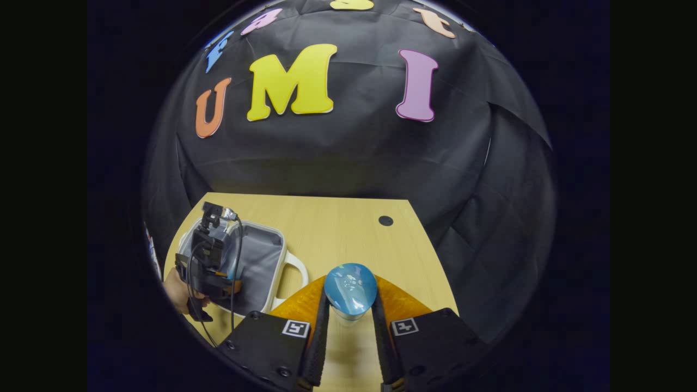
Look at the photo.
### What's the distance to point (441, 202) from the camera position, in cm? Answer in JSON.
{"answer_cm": 78.8}

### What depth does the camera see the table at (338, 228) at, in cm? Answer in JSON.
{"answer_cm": 58.6}

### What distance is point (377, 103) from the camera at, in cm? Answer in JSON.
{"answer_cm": 50.8}

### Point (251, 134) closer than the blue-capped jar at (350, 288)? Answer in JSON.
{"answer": false}

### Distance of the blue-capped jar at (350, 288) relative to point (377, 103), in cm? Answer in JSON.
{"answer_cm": 63.7}

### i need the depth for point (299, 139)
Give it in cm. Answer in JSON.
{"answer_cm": 59.2}

